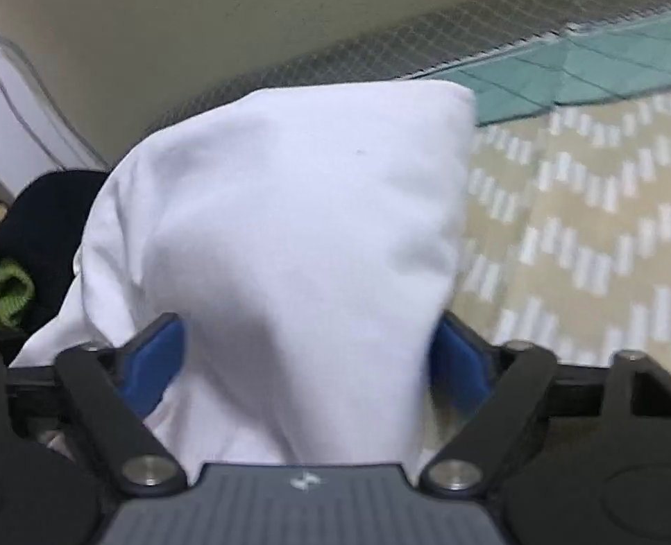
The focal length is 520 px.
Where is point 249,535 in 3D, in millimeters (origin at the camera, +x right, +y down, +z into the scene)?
(-9, 28, 50)

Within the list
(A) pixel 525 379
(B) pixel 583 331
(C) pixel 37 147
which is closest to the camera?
(A) pixel 525 379

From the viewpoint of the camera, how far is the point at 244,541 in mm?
49

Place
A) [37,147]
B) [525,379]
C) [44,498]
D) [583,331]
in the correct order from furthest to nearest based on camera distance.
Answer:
[37,147]
[583,331]
[525,379]
[44,498]

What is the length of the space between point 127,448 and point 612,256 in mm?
144

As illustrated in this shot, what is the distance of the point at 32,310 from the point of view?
342 mm

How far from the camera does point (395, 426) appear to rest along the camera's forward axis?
0.381 feet

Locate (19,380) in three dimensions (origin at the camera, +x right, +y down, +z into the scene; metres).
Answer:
(-0.057, 0.021, 0.081)

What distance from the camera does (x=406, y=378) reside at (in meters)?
0.12

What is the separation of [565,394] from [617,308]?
0.198ft

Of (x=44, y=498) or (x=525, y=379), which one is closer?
(x=44, y=498)

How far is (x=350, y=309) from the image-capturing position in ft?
0.39

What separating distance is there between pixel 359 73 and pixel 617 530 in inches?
14.00

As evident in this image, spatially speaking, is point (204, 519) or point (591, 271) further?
point (591, 271)

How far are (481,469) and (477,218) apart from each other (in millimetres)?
146

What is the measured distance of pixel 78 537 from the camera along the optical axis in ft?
0.15

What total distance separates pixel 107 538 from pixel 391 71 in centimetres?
34.1

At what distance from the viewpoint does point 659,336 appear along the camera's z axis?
0.12 meters

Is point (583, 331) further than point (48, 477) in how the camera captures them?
Yes

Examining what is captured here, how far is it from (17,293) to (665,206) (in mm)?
396

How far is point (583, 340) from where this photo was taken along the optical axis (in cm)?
13.4

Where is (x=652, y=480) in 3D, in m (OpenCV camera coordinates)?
(0.040, 0.027, 0.053)

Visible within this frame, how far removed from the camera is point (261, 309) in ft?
0.39
